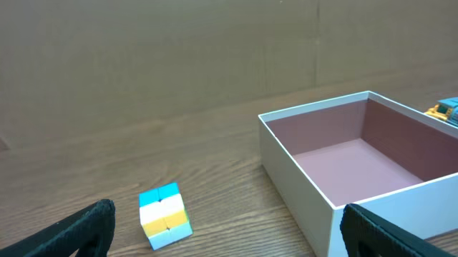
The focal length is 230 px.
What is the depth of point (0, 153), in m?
0.559
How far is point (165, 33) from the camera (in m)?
0.519
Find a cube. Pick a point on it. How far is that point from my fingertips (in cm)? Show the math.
Where the fingertips would meet: pixel (227, 211), depth ≈ 9.5 cm
Cube: pixel (164, 220), depth ≈ 25.9 cm
Ahead = object depth - fingertip depth = 25.9 - 9.5 = 16.4 cm
Right of the fingertips ≈ -7.2 cm
Down from the fingertips ≈ 6.8 cm
Distance = √(ahead² + right² + down²) = √(16.4² + (-7.2)² + 6.8²) = 19.2 cm
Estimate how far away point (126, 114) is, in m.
0.587
